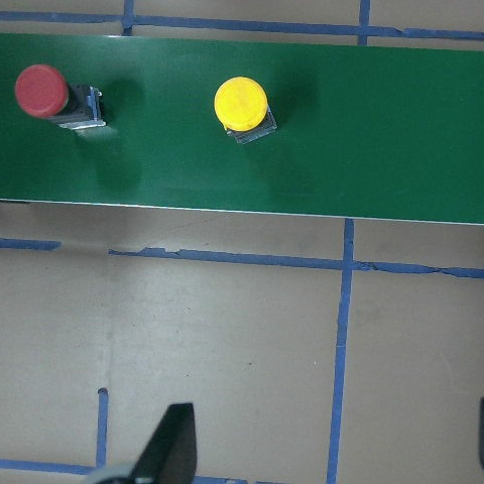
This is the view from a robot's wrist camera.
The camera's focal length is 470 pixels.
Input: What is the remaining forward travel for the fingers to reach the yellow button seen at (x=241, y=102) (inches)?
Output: 8.0 in.
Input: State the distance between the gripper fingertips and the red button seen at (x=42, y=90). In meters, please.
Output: 0.328 m.
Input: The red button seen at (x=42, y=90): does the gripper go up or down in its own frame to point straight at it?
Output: Up.
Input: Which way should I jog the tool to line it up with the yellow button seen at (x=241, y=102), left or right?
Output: Left.
